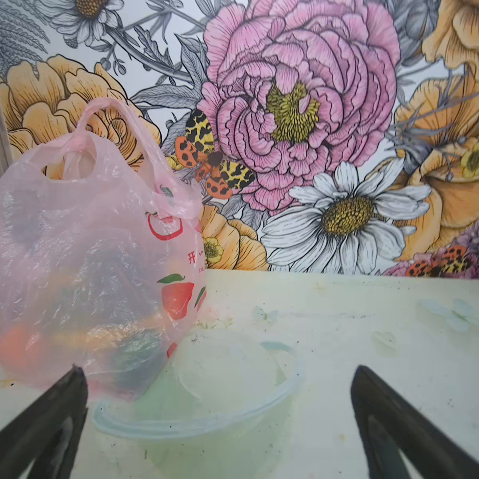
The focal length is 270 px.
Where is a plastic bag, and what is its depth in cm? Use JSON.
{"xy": [92, 242], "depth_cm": 35.6}
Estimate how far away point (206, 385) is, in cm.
34.6
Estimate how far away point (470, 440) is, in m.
0.31
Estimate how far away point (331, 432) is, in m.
0.31
